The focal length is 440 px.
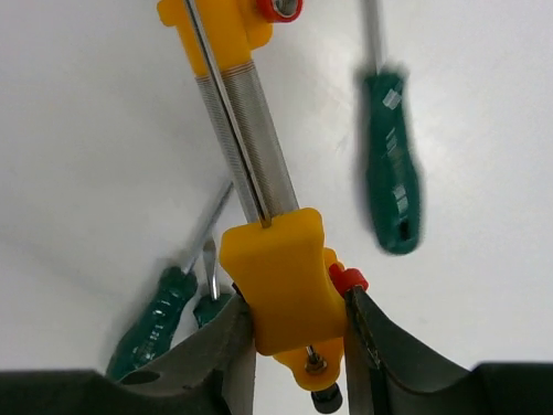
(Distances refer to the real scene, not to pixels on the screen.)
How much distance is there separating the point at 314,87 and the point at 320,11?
37 millimetres

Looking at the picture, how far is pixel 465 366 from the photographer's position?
0.989 ft

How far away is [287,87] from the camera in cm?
23.1

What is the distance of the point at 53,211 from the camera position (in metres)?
0.253

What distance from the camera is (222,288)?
27.0 centimetres

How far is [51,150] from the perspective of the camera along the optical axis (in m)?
0.241

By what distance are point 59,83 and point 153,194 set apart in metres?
0.072

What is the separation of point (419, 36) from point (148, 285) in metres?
0.211

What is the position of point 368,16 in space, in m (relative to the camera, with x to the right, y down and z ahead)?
(0.046, -0.096, 0.219)

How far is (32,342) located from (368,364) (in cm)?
26.6

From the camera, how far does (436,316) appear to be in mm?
285

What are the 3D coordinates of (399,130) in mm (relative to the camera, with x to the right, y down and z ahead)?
(64, -40, 224)

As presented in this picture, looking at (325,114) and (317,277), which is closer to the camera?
(317,277)

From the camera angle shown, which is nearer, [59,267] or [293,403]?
[59,267]

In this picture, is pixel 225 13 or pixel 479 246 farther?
pixel 479 246

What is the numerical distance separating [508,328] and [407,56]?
7.86 inches

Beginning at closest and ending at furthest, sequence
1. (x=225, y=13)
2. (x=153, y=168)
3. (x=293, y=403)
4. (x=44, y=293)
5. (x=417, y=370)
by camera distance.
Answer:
1. (x=417, y=370)
2. (x=225, y=13)
3. (x=153, y=168)
4. (x=44, y=293)
5. (x=293, y=403)

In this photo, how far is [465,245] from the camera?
26.7 centimetres

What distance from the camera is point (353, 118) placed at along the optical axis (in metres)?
0.237

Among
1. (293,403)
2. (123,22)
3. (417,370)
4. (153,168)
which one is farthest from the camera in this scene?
(293,403)

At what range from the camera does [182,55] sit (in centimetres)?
22.5

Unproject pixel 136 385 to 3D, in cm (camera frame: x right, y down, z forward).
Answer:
(-2.2, 2.8, 6.8)

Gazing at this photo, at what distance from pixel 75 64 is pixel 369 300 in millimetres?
190
